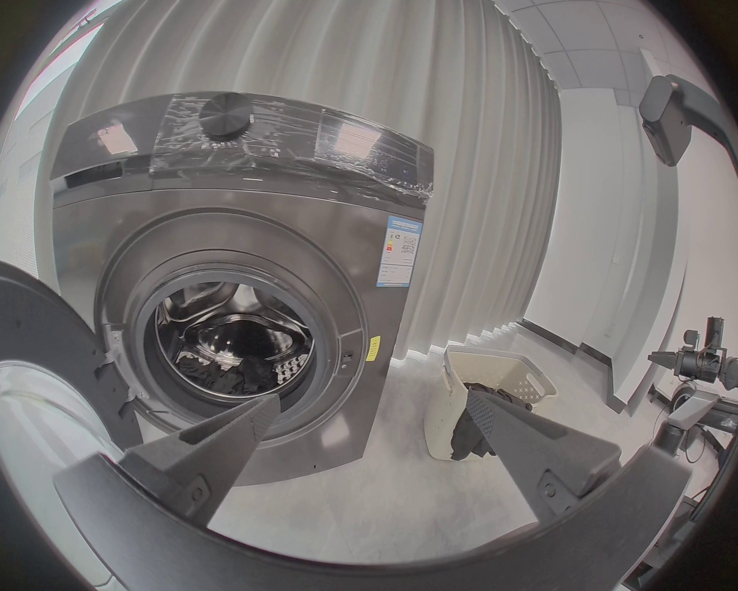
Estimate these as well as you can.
The distance between the camera and the spot at pixel x=227, y=163 comes out to 6.3 inches.
The distance between the camera and the spot at pixel x=462, y=287 comes out to 44.0 inches.
The distance between the camera and the spot at pixel x=521, y=194 comes out to 42.7 inches.
The distance between the camera and the spot at pixel x=225, y=196 comes out to 7.0 inches.
The distance between the camera and the spot at pixel x=425, y=188 comes out to 10.7 inches.
